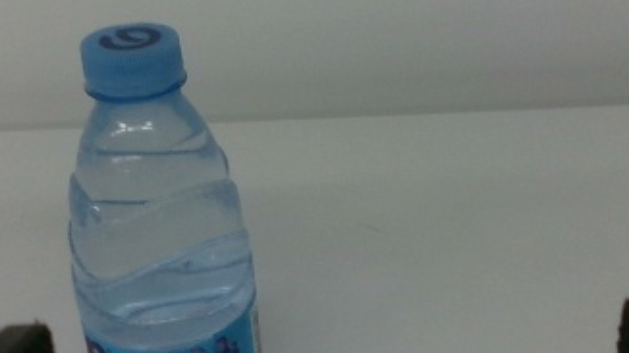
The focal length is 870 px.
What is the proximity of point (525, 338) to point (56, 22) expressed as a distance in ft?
1.301

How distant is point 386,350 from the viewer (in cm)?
38.4

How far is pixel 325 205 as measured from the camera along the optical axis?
1.612 feet

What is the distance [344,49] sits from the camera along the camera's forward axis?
2.058ft

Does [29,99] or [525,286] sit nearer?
[525,286]

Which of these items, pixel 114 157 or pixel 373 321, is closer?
pixel 114 157

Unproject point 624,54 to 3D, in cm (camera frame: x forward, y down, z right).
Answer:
(63.7, -8.8, 22.4)

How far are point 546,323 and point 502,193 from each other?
114 millimetres

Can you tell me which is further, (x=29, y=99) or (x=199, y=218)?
(x=29, y=99)

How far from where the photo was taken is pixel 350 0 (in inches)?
24.04

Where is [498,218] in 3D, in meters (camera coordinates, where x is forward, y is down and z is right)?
(0.475, 0.023, 0.100)

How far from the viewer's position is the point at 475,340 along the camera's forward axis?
0.388 metres

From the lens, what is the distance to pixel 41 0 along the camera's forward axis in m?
0.604

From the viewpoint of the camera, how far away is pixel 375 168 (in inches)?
20.76

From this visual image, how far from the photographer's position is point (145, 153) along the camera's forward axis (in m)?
0.282

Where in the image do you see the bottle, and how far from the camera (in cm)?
(159, 251), 28.8 cm

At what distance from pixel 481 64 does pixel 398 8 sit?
0.076 meters

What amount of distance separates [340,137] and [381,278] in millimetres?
157
